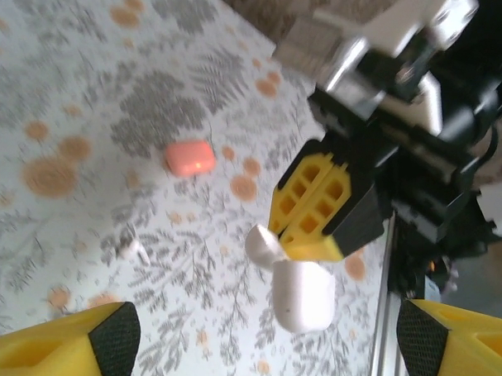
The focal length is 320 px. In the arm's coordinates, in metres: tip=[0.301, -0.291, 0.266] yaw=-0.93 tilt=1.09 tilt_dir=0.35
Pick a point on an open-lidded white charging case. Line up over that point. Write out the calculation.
Open-lidded white charging case: pixel (303, 287)
Spot straight below the gripper: (131, 373)
Error right in the picture ~ 0.033 m
Error up in the picture ~ 0.021 m
Picture right, in the arm's axes = (cos(yaw), sin(yaw)) = (cos(-0.93), sin(-0.93)) = (0.598, -0.802)
Picture up, in the arm's axes = (-sin(yaw), cos(yaw)) = (0.802, 0.598)
Move = error right * picture right + error up * picture up = 0.033 * (0.598, -0.802) + 0.021 * (0.802, 0.598) = (0.037, -0.014) m
Goal = tip + move = (0.301, -0.291) + (0.037, -0.014) = (0.338, -0.305) m
Distance to move = sqrt(0.037**2 + (-0.014)**2) = 0.040 m
Lined up already (within 0.02 m)? 0.040 >= 0.02, so no
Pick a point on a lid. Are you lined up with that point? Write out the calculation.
Lid: pixel (263, 248)
Spot straight below the gripper: (131, 373)
Error right in the picture ~ 0.020 m
Error up in the picture ~ 0.042 m
Picture right, in the arm's axes = (cos(yaw), sin(yaw)) = (cos(-0.93), sin(-0.93)) = (0.598, -0.802)
Picture up, in the arm's axes = (-sin(yaw), cos(yaw)) = (0.802, 0.598)
Move = error right * picture right + error up * picture up = 0.020 * (0.598, -0.802) + 0.042 * (0.802, 0.598) = (0.046, 0.009) m
Goal = tip + move = (0.301, -0.291) + (0.046, 0.009) = (0.347, -0.282) m
Distance to move = sqrt(0.046**2 + 0.009**2) = 0.047 m
Lined up (within 0.02 m)? 0.047 >= 0.02, so no
